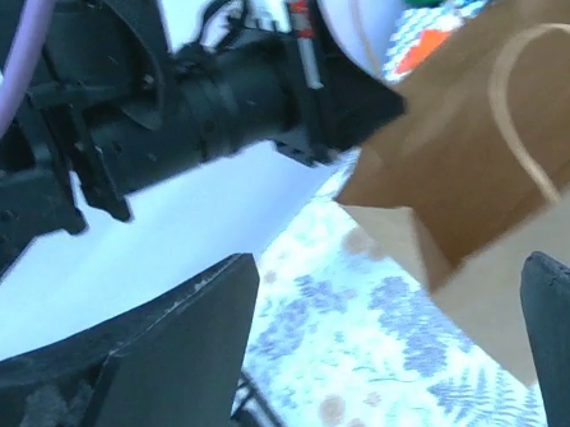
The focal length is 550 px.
The real-world distance between the point at (x=500, y=31) and the point at (x=366, y=151) is approximately 13.5cm.
In camera coordinates, the point at (x=392, y=224) has a depth of 33.9cm.
For the point at (x=334, y=395) versus the point at (x=467, y=130), the deeper object is the point at (x=334, y=395).
In this image, the depth of the point at (x=500, y=31) is roughly 38.3cm.
The point at (x=528, y=284) lies at roughly 13.2cm from the camera.
A string stretched from the point at (x=528, y=284) to the point at (x=392, y=224) would measure 20.7cm.
